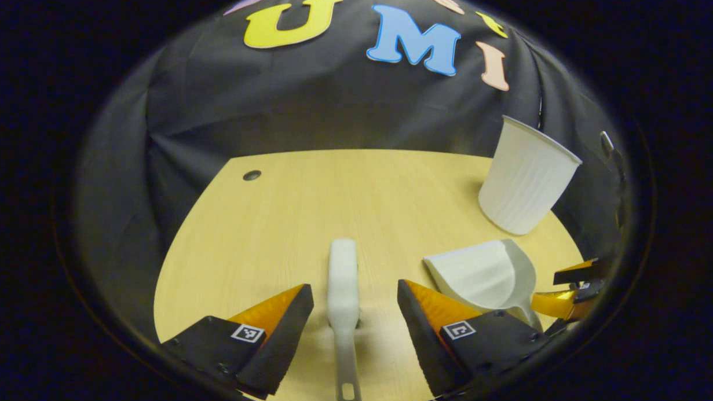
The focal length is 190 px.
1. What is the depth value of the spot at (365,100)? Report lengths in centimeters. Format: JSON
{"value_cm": 35.8}
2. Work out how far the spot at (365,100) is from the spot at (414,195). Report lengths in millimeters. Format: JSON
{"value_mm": 262}
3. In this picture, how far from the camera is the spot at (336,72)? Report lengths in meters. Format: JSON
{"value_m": 0.300}
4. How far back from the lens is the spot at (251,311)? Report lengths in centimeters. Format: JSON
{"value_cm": 7.4}
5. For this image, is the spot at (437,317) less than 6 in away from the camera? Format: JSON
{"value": true}
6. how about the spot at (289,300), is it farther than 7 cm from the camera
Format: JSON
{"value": true}
